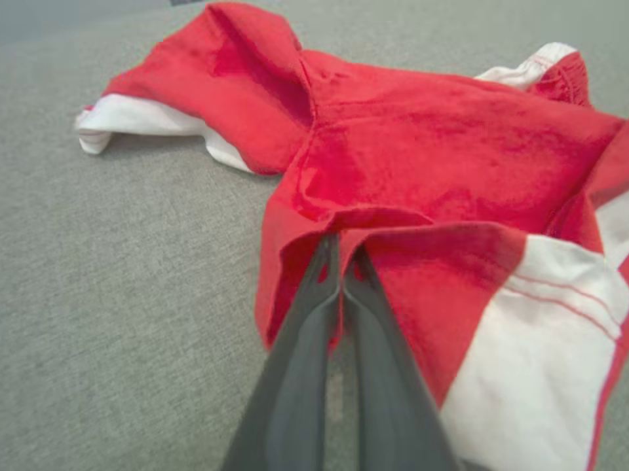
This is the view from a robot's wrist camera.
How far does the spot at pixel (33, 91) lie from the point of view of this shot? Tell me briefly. Close to 18.9 cm.
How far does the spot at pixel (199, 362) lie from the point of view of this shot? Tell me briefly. Close to 11.9 cm.
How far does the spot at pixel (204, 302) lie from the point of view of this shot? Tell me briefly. Close to 12.8 cm.
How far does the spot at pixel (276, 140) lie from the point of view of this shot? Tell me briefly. Close to 14.7 cm.
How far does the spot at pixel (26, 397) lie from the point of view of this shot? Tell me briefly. Close to 11.1 cm.
